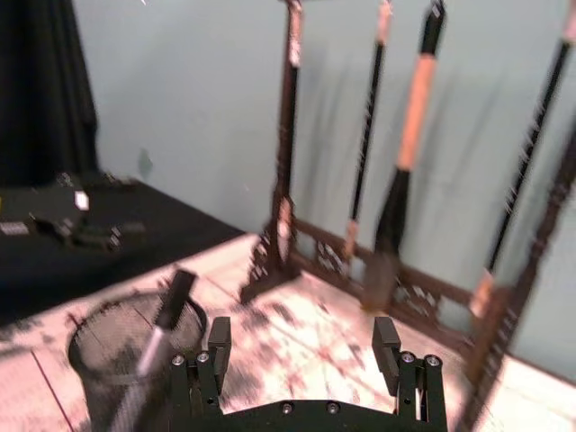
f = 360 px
For this image, determine the depth of point (x=431, y=208). [inches] Leave out the unit. 16.1
Check whether the distance from the camera to point (x=40, y=97) exceeds 23 inches. Yes
Of the two, point (x=205, y=157) and point (x=409, y=79), which is closest to the camera? point (x=409, y=79)
Camera-to-point (x=152, y=39) range? [inches] Leave out the unit. 28.7
